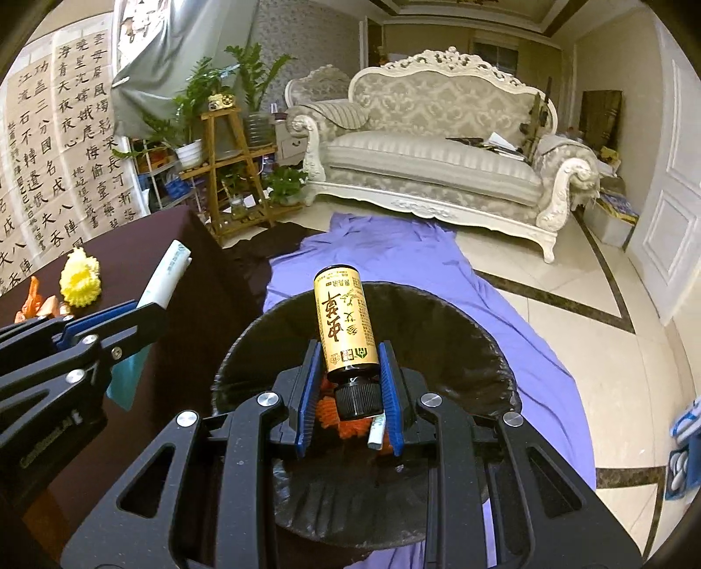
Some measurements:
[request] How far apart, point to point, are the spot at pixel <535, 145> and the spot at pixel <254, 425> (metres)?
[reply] 1.865 m
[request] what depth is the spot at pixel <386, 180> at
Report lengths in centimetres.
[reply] 145.6 cm
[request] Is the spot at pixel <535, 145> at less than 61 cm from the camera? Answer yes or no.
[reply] no
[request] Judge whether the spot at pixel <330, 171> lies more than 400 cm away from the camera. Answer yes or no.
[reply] no
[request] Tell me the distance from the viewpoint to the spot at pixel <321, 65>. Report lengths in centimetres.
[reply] 278.6 cm
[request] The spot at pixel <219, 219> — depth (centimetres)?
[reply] 140.4 cm
